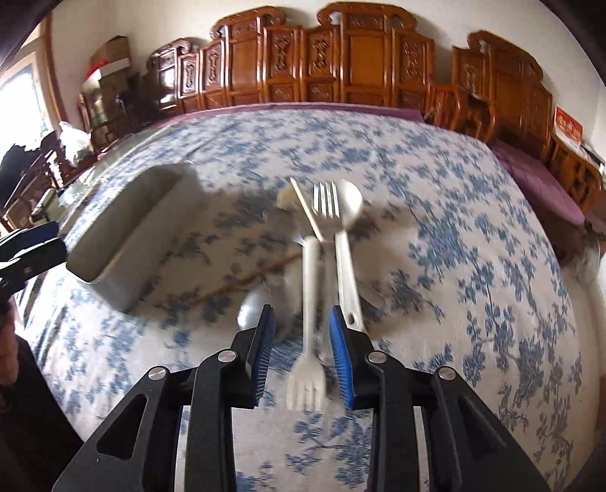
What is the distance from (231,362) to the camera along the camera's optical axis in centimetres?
7.2

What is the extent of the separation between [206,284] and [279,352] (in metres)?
0.10

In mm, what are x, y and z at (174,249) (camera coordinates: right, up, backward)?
(-148, 7, -244)

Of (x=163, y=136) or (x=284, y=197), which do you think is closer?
(x=284, y=197)

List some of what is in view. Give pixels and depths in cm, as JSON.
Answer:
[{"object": "white fork", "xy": [309, 322], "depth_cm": 17.0}, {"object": "metal fork", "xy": [326, 204], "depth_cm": 23.7}, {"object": "long-handled spoon", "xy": [347, 246], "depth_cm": 19.8}]

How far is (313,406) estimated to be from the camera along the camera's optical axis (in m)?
0.14

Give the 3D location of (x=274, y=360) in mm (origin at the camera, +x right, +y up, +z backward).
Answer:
(-21, -78, -161)

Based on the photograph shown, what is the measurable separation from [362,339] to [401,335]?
9.6 cm

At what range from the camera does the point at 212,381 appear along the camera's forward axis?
0.06 meters

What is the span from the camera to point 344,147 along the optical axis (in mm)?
380

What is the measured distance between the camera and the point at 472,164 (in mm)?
349

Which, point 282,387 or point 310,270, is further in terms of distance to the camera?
point 310,270

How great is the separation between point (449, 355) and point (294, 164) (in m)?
0.32

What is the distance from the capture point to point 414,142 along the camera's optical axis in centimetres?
40.1

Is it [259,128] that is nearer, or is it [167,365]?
[167,365]

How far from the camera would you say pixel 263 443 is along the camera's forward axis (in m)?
0.12

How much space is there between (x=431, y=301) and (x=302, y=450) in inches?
6.24

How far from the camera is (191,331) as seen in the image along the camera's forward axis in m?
0.18
